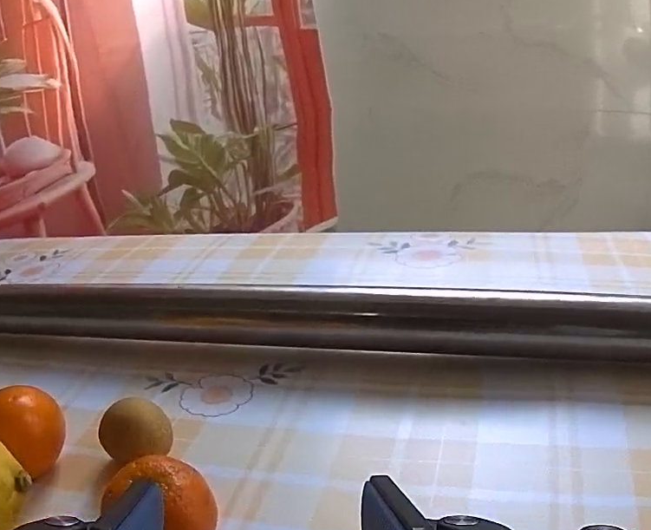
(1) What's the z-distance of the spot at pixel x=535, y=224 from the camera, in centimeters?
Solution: 135.5 cm
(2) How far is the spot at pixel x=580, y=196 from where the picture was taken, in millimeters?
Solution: 1312 mm
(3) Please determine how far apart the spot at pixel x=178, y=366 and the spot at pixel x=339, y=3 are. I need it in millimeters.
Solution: 1128 mm
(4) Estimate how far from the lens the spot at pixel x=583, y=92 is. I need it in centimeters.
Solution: 122.8 cm
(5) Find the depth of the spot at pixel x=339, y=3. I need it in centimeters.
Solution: 124.9 cm
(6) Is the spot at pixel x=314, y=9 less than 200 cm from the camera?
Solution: yes
